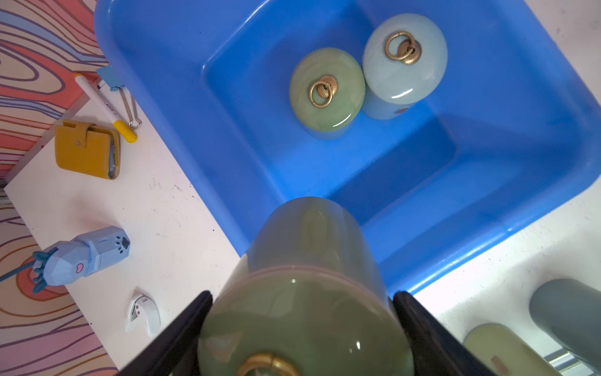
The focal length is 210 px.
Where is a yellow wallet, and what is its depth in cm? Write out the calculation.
Position in the image: (86, 149)
Edges: (81, 173), (93, 124)
Size in pixels = sqrt((93 - 81)^2 + (173 - 124)^2) = 50 px
Actual size ≈ 8.0 cm
Depth = focal length * actual size / size in pixels = 210 * 8.0 / 50 = 33.6 cm
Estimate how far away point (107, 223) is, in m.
0.375
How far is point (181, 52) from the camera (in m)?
0.281
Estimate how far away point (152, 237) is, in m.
0.364
